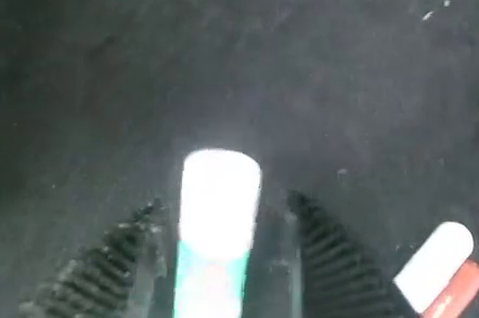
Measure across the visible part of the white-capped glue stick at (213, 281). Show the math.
Real span: about 1.9 cm
Edges: (175, 279), (243, 284)
Apparent span = sqrt((243 - 175)^2 + (284 - 279)^2) = 68 px
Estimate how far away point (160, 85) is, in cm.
13.2
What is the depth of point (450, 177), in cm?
14.6
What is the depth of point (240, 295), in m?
0.138
